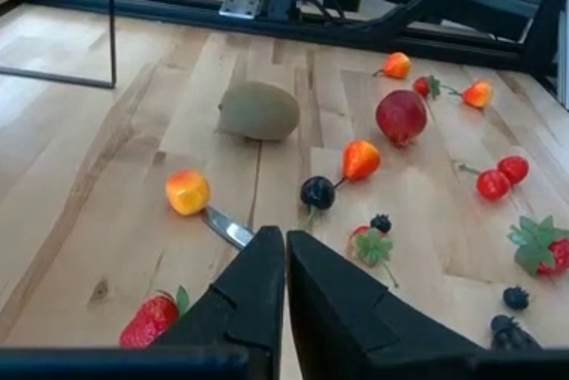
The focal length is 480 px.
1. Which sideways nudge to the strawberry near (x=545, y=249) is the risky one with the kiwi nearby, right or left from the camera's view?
Left
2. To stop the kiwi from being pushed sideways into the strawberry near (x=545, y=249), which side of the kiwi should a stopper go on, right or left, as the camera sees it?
Right
